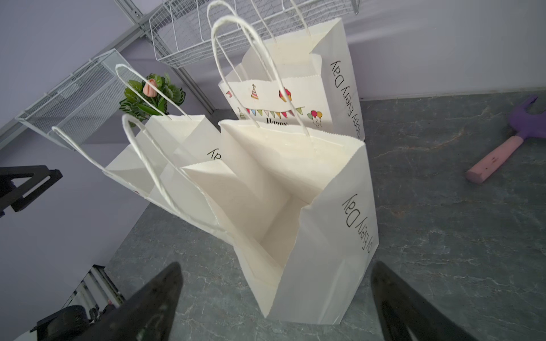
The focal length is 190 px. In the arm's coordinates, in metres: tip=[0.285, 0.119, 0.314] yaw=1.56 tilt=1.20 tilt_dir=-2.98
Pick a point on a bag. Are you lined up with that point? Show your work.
Bag: at (311, 79)
Spot straight below the gripper: (351, 318)
Offset right in the picture ≈ 0.036 m (measured in the arm's xy plane; from this camera angle, the point appears left of the landing spot)
Offset up in the picture ≈ 0.212 m
Picture right, in the arm's axes = (cos(yaw), sin(yaw)) = (cos(1.56), sin(1.56)) = (0.011, 1.000)
Picture up, in the arm's axes = (-sin(yaw), cos(yaw)) = (-1.000, 0.011)
Move = offset right · picture right + offset up · picture up = 0.036 · (0.011, 1.000) + 0.212 · (-1.000, 0.011) = (-0.212, 0.038) m
New position = tip + move = (0.285, 0.119) + (-0.212, 0.038) = (0.073, 0.157) m
Distance to move = √((-0.212)² + 0.038²) = 0.215 m
Lined up (within 0.02 m)? 0.215 ≥ 0.02, so no
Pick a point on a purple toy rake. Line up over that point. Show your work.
Purple toy rake: at (495, 158)
Spot straight below the gripper: (351, 318)
Offset right in the picture ≈ 0.288 m
Offset up in the picture ≈ 0.198 m
Picture right, in the arm's axes = (cos(yaw), sin(yaw)) = (cos(1.56), sin(1.56)) = (0.011, 1.000)
Picture up, in the arm's axes = (-sin(yaw), cos(yaw)) = (-1.000, 0.011)
Move = offset right · picture right + offset up · picture up = 0.288 · (0.011, 1.000) + 0.198 · (-1.000, 0.011) = (-0.195, 0.290) m
New position = tip + move = (0.285, 0.119) + (-0.195, 0.290) = (0.090, 0.409) m
Distance to move = √((-0.195)² + 0.290²) = 0.349 m
Lined up before moving (within 0.02 m)? 0.349 ≥ 0.02, so no
